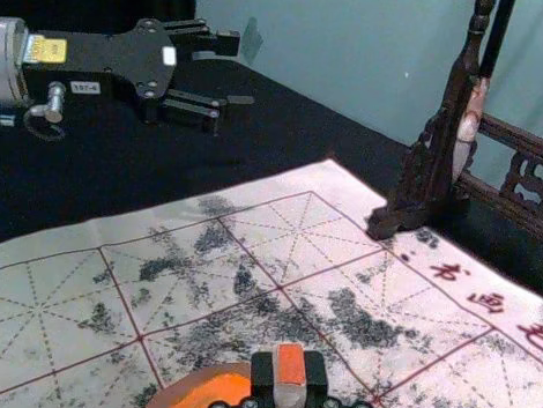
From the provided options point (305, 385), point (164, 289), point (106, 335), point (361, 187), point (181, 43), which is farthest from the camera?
point (361, 187)

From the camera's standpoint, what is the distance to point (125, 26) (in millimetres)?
883

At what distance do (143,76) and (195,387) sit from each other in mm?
195

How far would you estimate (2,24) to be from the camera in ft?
0.916

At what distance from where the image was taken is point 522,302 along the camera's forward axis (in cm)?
30.7

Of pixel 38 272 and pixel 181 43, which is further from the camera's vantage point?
pixel 181 43

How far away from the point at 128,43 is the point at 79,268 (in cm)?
16.1

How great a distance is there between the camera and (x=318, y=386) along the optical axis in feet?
0.473

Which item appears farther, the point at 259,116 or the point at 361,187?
the point at 259,116

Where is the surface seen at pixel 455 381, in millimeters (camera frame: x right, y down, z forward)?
(103, 100, 251)

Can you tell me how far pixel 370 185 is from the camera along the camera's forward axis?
44.1 centimetres

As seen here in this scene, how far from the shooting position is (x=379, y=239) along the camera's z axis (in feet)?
1.197

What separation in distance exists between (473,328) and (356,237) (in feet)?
0.373

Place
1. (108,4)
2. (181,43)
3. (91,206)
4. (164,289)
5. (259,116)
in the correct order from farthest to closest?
(108,4)
(259,116)
(91,206)
(181,43)
(164,289)

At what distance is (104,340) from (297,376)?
0.167 metres

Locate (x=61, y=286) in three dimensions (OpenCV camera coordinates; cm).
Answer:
(-14.2, 5.6, 30.4)

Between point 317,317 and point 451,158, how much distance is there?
0.151 meters

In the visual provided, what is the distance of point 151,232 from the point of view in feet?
1.189

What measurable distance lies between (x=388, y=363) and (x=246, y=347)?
0.275ft

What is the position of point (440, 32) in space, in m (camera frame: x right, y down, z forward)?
(0.168, -0.169, 0.456)

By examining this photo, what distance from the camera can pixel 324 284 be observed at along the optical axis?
319mm

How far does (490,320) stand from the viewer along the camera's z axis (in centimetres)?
29.2

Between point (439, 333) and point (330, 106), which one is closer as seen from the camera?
point (439, 333)
